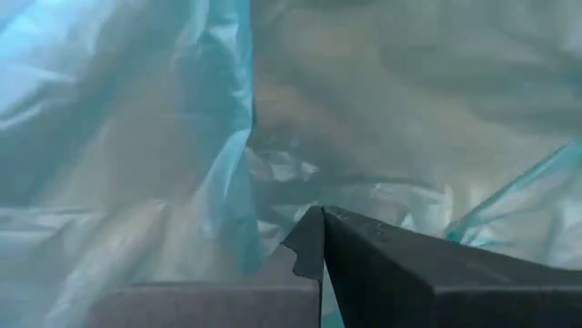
Say the depth of the spot at pixel 347,246. (Unit: millimeters) Tell me briefly.
I'd estimate 73 millimeters.
Along the viewing direction, how far away is the spot at pixel 292,255? (Unit: millimeters) Tell me briefly.
69 millimeters or so.
Is the distance from the camera to the spot at pixel 543,312 smaller than the distance from the camera to the spot at pixel 316,268?
Yes
Is the spot at pixel 295,274 nearer than 40 millimeters to the camera or not?
No
Depth estimate for the spot at pixel 406,263, please. (Unit: millimeters) Tell me briefly.
It's about 49 millimeters away.
The spot at pixel 132,298 — depth? (Unit: millimeters) Tell me briefly.
Approximately 37 millimeters.
How far from the spot at pixel 292,255 is the spot at pixel 347,246? (Unit: millimeters) Tell me briefly.
That's roughly 14 millimeters.
If you measured straight from the spot at pixel 406,263 to the spot at pixel 543,312 with a ruler, what would you get? (Unit: millimeters) Tell me briefly.
Roughly 18 millimeters.
